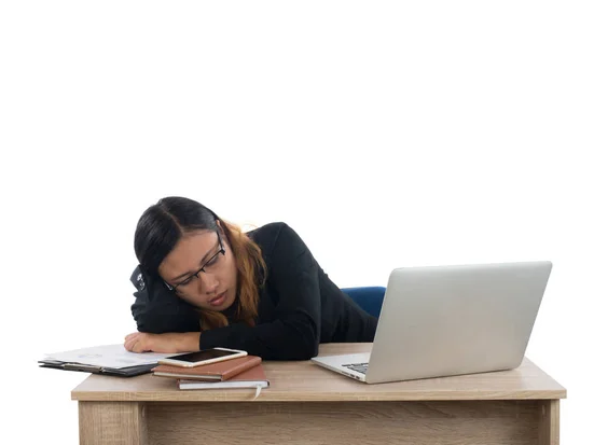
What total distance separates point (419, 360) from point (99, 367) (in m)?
0.84

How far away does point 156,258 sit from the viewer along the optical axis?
2.64 m

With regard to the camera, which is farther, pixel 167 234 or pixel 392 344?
pixel 167 234

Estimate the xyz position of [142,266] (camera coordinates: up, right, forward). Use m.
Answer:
(-0.14, -0.49, 2.72)

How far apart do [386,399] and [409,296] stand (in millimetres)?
252

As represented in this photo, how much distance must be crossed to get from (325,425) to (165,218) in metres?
0.84

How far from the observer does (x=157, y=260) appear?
264 centimetres

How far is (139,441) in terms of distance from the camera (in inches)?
83.2

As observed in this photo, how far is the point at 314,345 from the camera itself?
2.52 metres

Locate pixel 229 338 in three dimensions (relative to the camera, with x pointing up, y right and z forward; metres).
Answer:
(-0.34, -0.20, 2.51)

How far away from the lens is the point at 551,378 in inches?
87.4

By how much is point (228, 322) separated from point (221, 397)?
29.8 inches

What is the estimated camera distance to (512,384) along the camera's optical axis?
2153 mm

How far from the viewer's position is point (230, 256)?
2726mm

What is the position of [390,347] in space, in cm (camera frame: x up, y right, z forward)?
(-31, 23, 211)

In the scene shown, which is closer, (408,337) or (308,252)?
(408,337)

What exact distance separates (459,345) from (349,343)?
2.18 feet

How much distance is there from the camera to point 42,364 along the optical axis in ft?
7.73

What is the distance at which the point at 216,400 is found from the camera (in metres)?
2.06

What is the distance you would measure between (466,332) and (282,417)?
1.72ft
